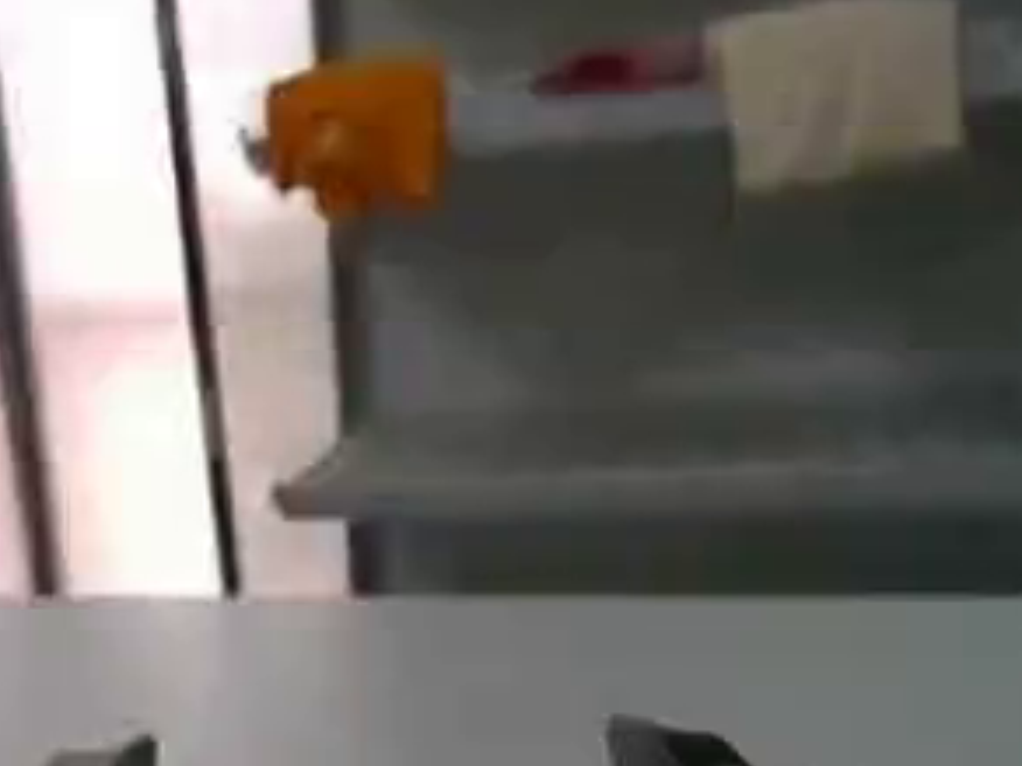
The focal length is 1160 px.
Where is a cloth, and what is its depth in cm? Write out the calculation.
Pixel: (831, 68)
Opposite edges: (825, 2), (860, 173)
Size in the image = √((860 - 825)² + (173 - 2)²) = 175 px
Real size ≈ 15.1 cm
Distance from the camera = focal length · real size / size in the image = 1160 · 15.1 / 175 = 100.1 cm
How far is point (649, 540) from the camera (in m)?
1.49
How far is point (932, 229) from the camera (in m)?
1.34
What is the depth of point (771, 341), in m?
1.42
